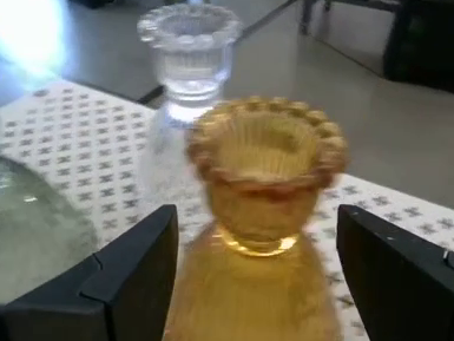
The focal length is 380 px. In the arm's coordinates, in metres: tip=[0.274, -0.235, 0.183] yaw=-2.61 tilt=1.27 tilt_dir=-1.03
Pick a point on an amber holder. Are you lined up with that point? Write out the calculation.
Amber holder: pixel (257, 233)
Where the gripper would land, going straight down: (266, 223)
Offset right in the picture ≈ -0.003 m
Offset up in the picture ≈ -0.012 m
Picture right, in the arm's axes = (cos(yaw), sin(yaw)) = (cos(-2.61), sin(-2.61)) = (-0.862, -0.507)
Picture up, in the arm's axes = (-sin(yaw), cos(yaw)) = (0.507, -0.862)
Move = offset right × picture right + offset up × picture up = -0.003 × (-0.862, -0.507) + (-0.012) × (0.507, -0.862) = (-0.003, 0.012) m
New position = tip + move = (0.274, -0.235) + (-0.003, 0.012) = (0.271, -0.223) m
Distance to move = √((-0.003)² + 0.012²) = 0.012 m
Lined up (within 0.02 m)? 0.012 < 0.02, so yes
